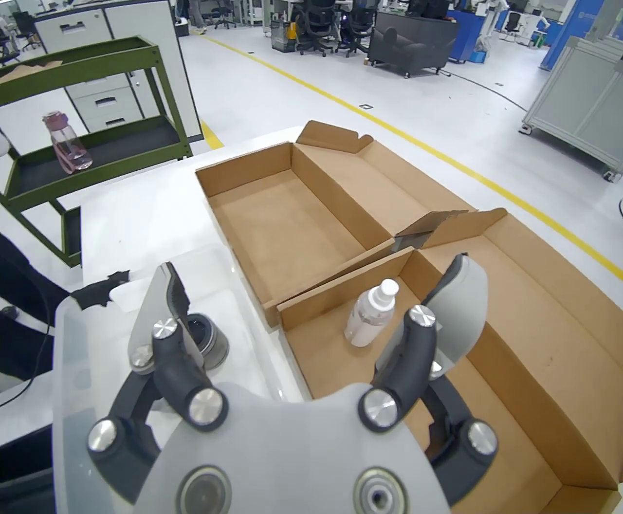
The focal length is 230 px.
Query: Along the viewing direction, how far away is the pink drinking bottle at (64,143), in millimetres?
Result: About 816 mm.
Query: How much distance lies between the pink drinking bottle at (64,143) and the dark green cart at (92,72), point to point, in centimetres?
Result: Around 35.2 cm, point to point.
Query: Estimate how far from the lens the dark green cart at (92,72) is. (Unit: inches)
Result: Looks like 24.9 in.
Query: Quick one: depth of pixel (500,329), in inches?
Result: I'd say 10.0 in.
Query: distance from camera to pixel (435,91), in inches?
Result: Close to 96.7 in.
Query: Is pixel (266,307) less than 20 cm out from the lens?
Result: No
